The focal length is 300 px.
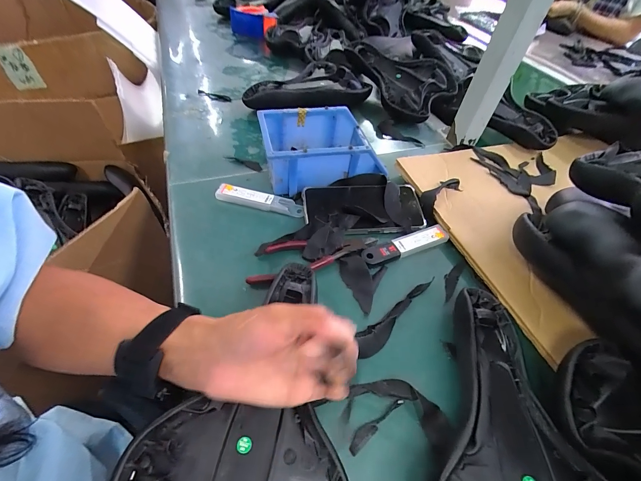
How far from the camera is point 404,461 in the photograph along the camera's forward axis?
9.94 inches

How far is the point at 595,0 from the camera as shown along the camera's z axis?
117.5cm

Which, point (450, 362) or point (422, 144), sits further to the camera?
point (422, 144)

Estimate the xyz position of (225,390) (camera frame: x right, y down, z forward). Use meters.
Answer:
(-0.068, 0.107, 0.215)

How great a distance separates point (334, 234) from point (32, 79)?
3.441 ft

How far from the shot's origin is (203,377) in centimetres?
21.4

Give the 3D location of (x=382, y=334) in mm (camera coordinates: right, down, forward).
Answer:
(66, 99, 317)

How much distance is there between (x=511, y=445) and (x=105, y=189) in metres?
0.93

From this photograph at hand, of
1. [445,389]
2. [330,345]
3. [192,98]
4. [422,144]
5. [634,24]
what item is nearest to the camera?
[330,345]

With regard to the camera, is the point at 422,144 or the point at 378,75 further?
the point at 378,75

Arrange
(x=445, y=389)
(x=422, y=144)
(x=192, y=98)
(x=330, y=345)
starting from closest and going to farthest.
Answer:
(x=330, y=345) → (x=445, y=389) → (x=422, y=144) → (x=192, y=98)

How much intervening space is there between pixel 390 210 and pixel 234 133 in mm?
321

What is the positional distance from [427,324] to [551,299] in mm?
159

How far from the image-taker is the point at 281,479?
8.37 inches

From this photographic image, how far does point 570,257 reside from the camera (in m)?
0.30

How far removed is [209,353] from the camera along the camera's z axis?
0.705 ft

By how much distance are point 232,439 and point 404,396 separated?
15.6cm

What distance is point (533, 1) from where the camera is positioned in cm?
39.3

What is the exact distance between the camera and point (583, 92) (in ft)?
1.91

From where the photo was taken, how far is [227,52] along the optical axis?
2.680 ft

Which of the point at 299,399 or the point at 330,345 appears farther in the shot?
the point at 299,399

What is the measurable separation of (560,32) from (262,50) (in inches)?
45.97

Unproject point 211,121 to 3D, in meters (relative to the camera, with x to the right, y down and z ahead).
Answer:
(-0.208, -0.228, 0.577)
